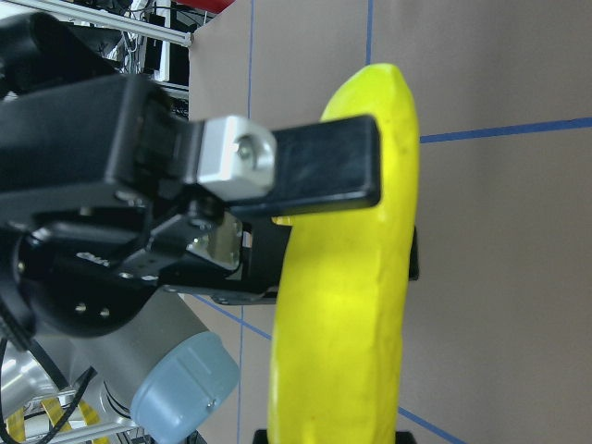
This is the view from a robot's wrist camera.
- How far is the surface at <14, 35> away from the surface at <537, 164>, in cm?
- 48.8 cm
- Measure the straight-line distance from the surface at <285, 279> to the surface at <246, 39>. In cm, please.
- 100.9 cm
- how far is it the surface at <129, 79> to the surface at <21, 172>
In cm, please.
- 3.9 cm
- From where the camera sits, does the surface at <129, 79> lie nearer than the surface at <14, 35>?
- yes
